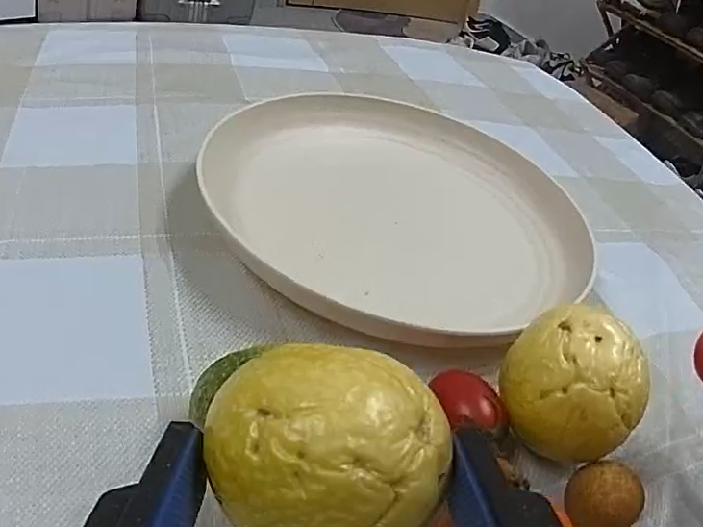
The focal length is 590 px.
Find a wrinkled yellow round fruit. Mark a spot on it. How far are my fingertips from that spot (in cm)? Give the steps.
Where the fingertips would meet: at (321, 437), depth ≈ 13.1 cm
Wrinkled yellow round fruit: at (325, 442), depth ≈ 10.0 cm
Forward = object depth - fingertip depth = 10.0 - 13.1 = -3.1 cm
Right of the fingertips ≈ 0.1 cm
Down from the fingertips ≈ -0.7 cm
Total distance = √(forward² + right² + down²) = √((-3.1)² + 0.1² + (-0.7)²) = 3.2 cm
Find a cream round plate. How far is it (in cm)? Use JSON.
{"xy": [389, 216], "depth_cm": 29.5}
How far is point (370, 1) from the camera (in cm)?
219.8
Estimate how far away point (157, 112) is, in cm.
34.3
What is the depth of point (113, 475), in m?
0.17
